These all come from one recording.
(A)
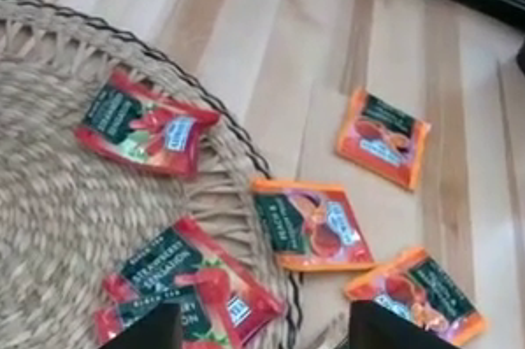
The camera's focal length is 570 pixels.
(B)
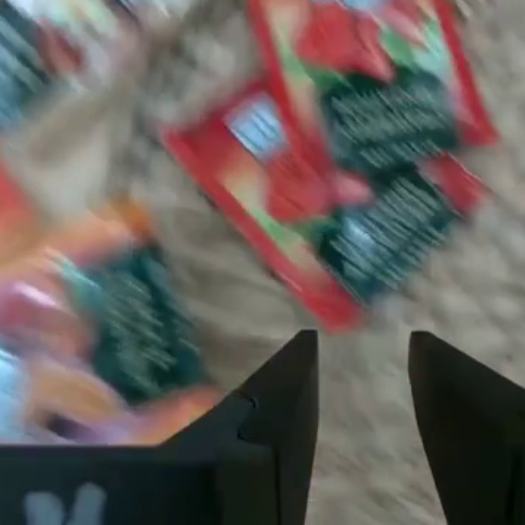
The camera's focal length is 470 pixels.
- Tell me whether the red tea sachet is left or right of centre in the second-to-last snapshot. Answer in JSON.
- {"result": "left"}
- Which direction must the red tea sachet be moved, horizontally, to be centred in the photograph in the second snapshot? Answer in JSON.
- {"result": "left"}
